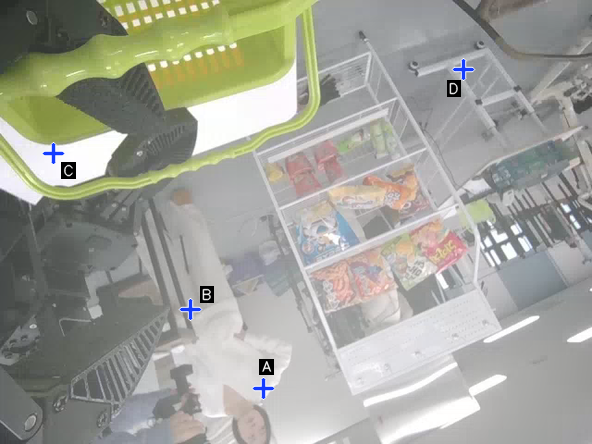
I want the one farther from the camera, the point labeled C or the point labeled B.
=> Farther: the point labeled B
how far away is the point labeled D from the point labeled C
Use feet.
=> Close to 7.9 feet.
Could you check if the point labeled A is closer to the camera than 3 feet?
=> nope
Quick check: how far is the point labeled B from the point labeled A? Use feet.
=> It's about 2.0 feet.
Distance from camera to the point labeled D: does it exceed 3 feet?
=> yep
